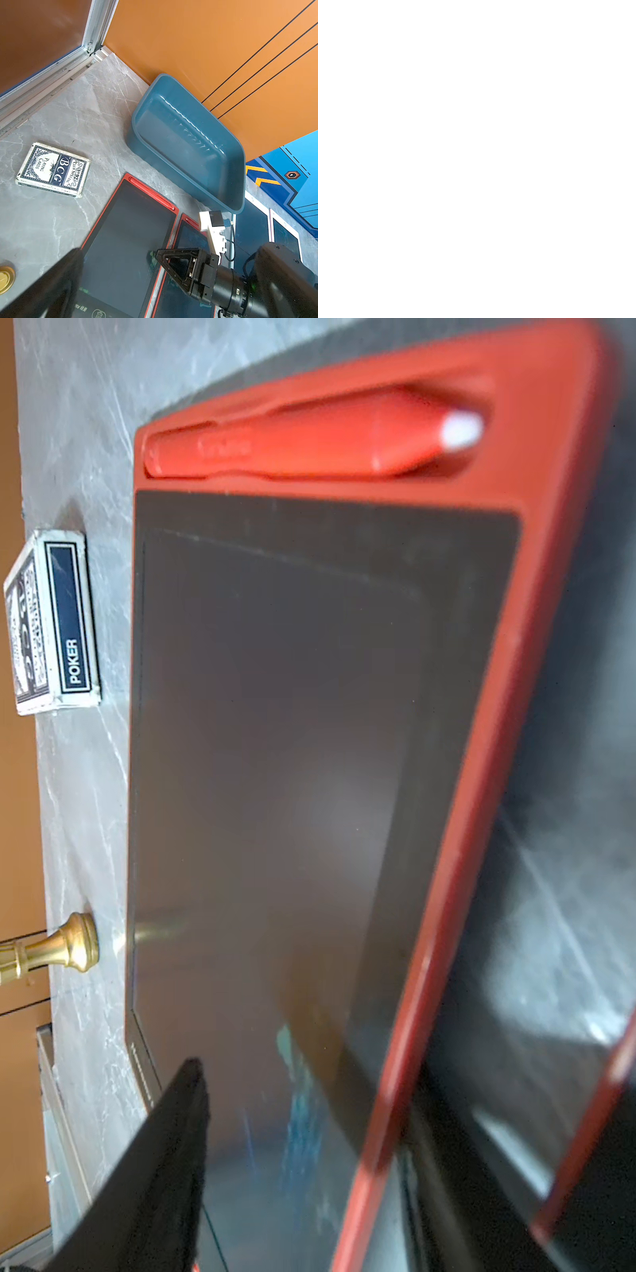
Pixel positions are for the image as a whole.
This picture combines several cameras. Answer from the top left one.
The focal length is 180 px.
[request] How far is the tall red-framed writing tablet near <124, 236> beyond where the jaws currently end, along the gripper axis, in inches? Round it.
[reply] approximately 7 inches
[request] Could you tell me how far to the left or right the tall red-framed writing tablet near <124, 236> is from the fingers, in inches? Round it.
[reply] 3 inches left
